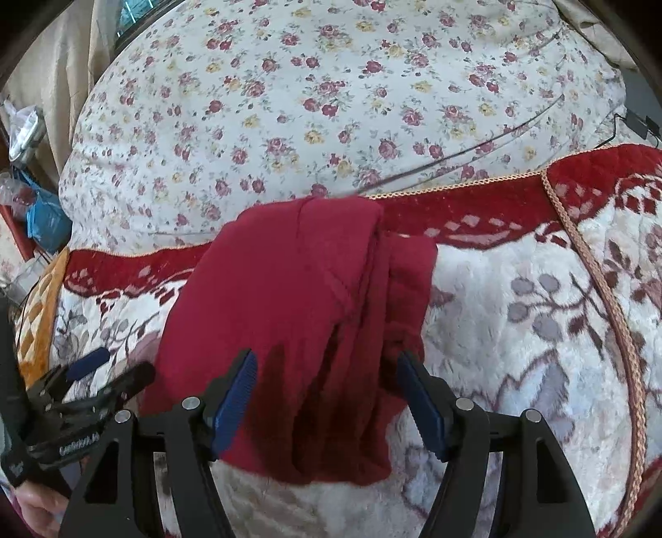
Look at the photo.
In this image, the depth of the spot at pixel x=265, y=118 is roughly thirty-one centimetres.
Between the spot at pixel x=373, y=237 and the spot at pixel x=130, y=172, the more distant from the lens is the spot at pixel x=130, y=172.
The spot at pixel x=525, y=316 lies at roughly sixteen centimetres from the camera.
